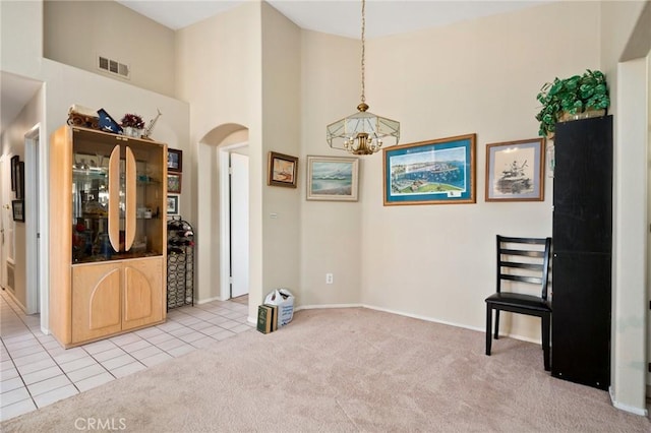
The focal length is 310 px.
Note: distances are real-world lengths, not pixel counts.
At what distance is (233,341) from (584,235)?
10.3 feet

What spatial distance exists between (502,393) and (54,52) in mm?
5512

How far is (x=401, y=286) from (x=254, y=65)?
3.21 metres

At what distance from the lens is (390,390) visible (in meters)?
2.22

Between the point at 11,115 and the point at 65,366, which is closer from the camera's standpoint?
the point at 65,366

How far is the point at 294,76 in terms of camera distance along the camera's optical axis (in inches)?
157

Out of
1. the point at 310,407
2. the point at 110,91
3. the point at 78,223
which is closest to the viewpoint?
the point at 310,407

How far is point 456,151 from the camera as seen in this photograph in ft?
11.6

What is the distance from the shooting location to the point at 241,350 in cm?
286

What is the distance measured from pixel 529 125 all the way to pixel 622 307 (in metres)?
1.88

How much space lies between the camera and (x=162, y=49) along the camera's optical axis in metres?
4.45

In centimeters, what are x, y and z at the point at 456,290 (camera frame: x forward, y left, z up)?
(354, -149, -84)

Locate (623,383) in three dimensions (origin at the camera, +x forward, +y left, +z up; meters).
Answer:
(2.02, -1.93, -1.09)

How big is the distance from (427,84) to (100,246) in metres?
4.08

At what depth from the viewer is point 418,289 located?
12.4 feet

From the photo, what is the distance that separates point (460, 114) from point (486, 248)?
153 cm

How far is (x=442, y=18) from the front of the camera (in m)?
3.54

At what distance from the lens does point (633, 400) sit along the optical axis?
199 cm

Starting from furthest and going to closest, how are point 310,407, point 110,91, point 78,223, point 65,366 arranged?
point 110,91
point 78,223
point 65,366
point 310,407

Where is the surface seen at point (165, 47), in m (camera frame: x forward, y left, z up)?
(4.49, 2.32, 2.45)

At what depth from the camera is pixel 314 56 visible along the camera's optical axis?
410cm

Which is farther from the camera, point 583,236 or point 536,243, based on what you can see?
point 536,243

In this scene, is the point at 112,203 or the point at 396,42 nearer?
the point at 112,203
